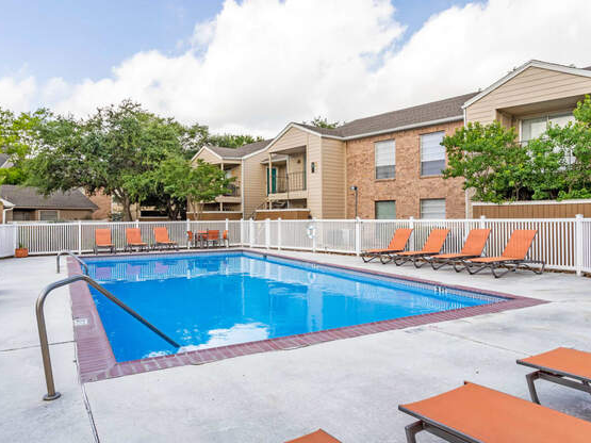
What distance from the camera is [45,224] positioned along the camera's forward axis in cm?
1719

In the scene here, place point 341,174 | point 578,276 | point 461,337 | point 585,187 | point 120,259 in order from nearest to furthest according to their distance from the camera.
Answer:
point 461,337, point 578,276, point 585,187, point 120,259, point 341,174

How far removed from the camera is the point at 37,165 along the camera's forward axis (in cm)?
2329

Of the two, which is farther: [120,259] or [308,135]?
[308,135]

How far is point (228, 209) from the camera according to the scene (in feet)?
89.5

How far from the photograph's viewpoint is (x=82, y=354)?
14.1ft

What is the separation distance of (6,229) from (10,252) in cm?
96

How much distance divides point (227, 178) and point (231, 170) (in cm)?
249

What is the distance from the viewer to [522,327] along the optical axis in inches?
205

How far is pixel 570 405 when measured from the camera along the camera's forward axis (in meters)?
3.02

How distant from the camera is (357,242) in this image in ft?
48.2

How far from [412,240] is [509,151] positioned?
154 inches

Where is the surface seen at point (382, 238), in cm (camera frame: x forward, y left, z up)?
(1401, -294, -55)

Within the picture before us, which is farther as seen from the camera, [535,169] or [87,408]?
[535,169]

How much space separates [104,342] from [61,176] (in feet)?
74.2

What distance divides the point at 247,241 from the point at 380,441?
18213 millimetres

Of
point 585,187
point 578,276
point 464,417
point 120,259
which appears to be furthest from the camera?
point 120,259

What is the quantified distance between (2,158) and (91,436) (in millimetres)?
45221

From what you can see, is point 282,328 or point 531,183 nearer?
point 282,328

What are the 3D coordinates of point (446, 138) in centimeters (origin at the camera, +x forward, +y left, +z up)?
(1394, -506, 276)

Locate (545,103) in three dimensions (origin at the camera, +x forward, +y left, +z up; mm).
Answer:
(13660, -8191, 3855)

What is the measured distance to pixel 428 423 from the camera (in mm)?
2098

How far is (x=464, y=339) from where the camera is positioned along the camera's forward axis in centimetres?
474
